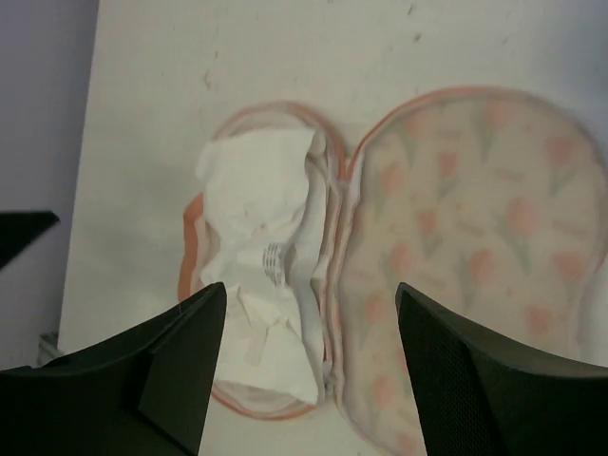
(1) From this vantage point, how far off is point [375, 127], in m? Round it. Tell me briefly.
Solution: Roughly 0.34 metres.
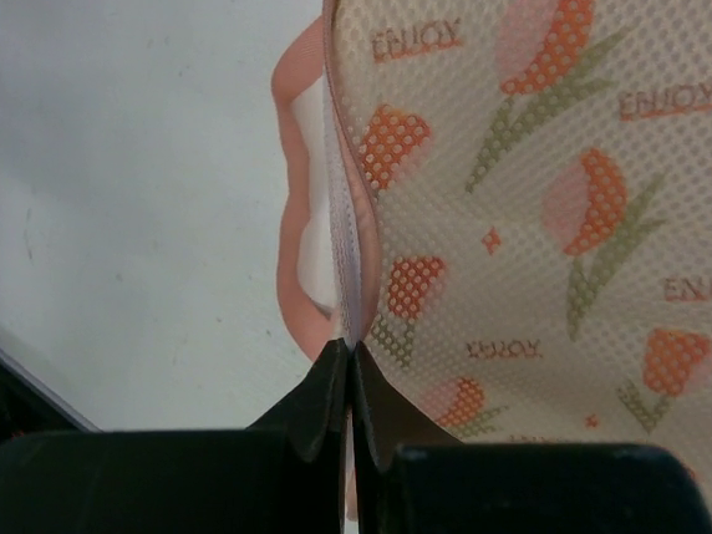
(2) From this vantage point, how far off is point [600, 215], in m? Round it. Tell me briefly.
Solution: Roughly 0.17 metres.
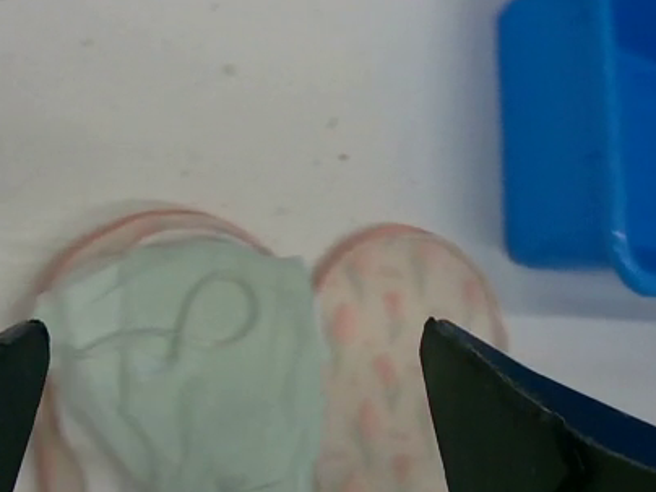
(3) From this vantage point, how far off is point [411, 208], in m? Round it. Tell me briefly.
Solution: Roughly 0.51 metres.
